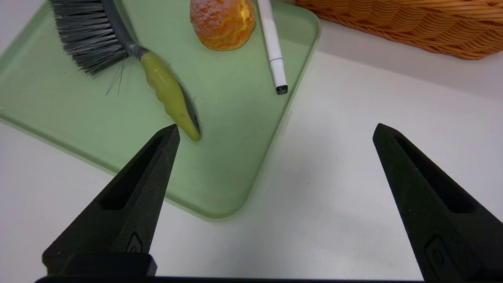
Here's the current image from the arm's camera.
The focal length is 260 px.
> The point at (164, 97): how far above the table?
About 27 millimetres
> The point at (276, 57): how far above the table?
About 21 millimetres
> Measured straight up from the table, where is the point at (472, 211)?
About 181 millimetres
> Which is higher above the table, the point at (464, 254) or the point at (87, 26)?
The point at (464, 254)
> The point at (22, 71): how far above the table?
About 0 millimetres
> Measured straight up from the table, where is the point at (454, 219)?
About 184 millimetres
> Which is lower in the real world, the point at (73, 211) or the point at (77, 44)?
The point at (73, 211)
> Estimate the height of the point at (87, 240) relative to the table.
About 194 millimetres
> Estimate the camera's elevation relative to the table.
About 258 millimetres
